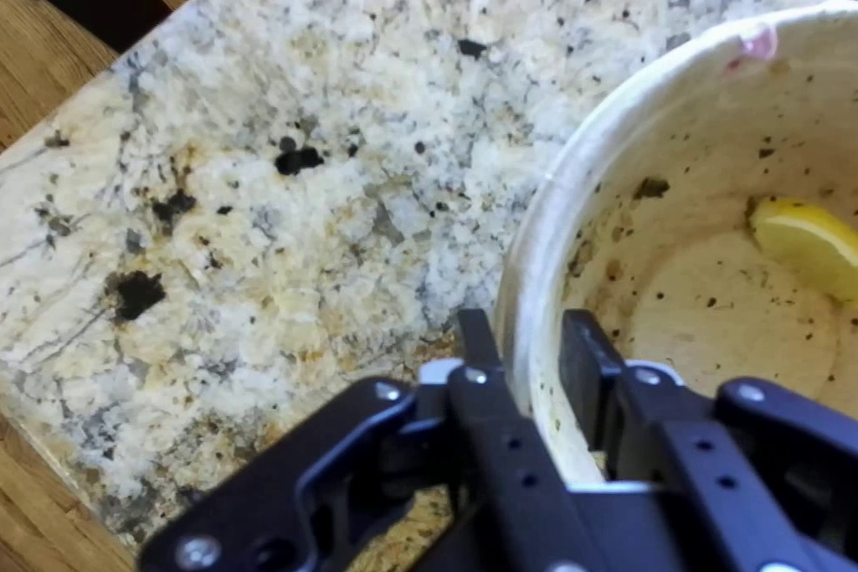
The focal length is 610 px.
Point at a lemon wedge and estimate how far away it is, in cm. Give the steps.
Pixel: (819, 250)
Endpoints: (801, 280), (841, 220)
Span in the image = √((841 − 801)² + (280 − 220)²) = 72 px
Actual span ≈ 2.5 cm
Depth = focal length × actual span ÷ span in the image = 610 × 2.5 ÷ 72 = 21.2 cm
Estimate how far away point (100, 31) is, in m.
0.632
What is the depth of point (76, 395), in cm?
23.3
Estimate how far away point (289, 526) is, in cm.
8.6
